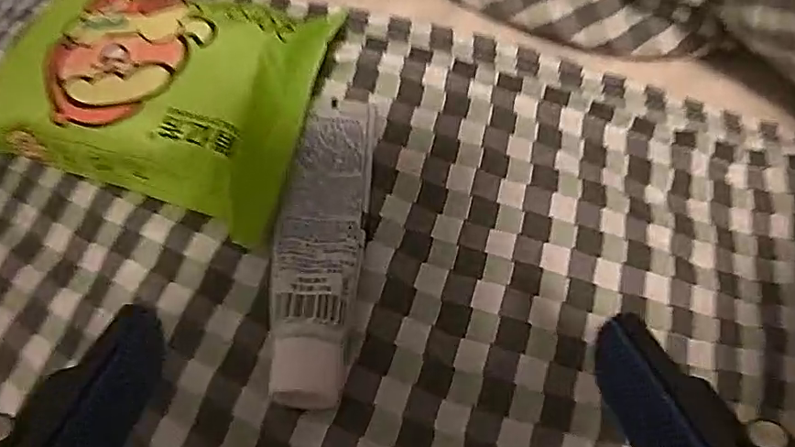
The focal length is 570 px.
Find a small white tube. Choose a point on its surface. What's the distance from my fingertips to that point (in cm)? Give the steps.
Where the fingertips would meet: pixel (386, 310), depth ≈ 12.9 cm
Small white tube: pixel (319, 265), depth ≈ 16.8 cm
Forward = object depth - fingertip depth = 16.8 - 12.9 = 3.9 cm
Right of the fingertips ≈ -2.0 cm
Down from the fingertips ≈ -0.3 cm
Total distance = sqrt(forward^2 + right^2 + down^2) = sqrt(3.9^2 + (-2.0)^2 + (-0.3)^2) = 4.4 cm
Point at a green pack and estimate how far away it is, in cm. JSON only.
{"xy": [163, 100], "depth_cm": 17.2}
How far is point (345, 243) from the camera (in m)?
0.175
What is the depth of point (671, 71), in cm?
22.9
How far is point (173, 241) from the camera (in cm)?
18.1
